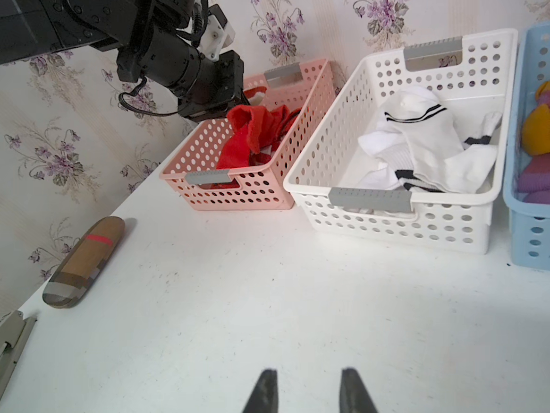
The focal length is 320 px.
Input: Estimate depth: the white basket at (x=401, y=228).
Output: 30.6 cm.
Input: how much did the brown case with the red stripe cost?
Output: Can't tell the price of the case from a photo.
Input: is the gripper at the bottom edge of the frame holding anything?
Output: No, the two dark fingertips at the bottom edge look empty, with nothing between them.
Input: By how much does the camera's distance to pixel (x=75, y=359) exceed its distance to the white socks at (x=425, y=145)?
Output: 10.4 cm.
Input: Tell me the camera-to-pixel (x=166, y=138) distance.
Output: 84.2 cm.
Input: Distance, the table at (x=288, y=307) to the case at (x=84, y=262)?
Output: 36.6 cm.
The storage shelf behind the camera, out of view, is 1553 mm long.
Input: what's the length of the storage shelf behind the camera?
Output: The storage shelf is 1553 mm long.
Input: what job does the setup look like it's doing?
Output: It looks like sorting clothing or fabric items into baskets by colour.
